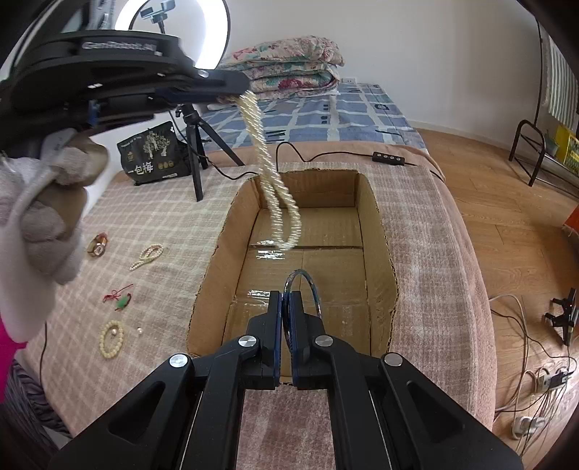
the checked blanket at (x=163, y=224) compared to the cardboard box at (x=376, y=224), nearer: The cardboard box.
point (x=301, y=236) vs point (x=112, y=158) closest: Point (x=301, y=236).
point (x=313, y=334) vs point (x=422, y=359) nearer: Point (x=313, y=334).
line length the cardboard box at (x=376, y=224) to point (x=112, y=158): 87.8 cm.
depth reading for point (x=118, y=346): 22.8 cm.
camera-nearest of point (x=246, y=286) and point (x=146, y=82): Point (x=146, y=82).
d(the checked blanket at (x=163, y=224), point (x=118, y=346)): 24.6 cm.
